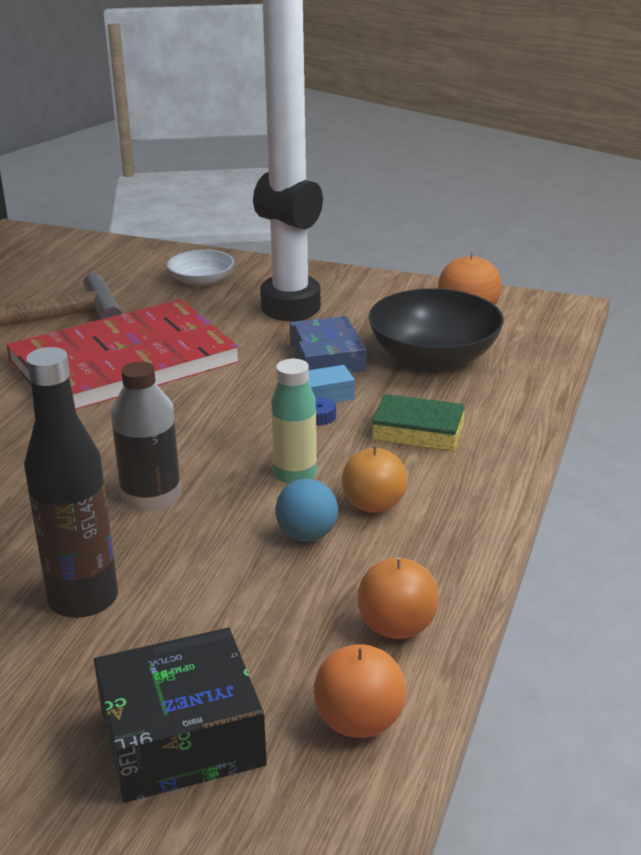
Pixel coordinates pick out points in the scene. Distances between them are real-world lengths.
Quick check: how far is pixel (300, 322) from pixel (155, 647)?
2.0 ft
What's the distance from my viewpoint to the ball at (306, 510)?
3.3 ft
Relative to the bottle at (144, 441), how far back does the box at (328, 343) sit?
0.9 ft
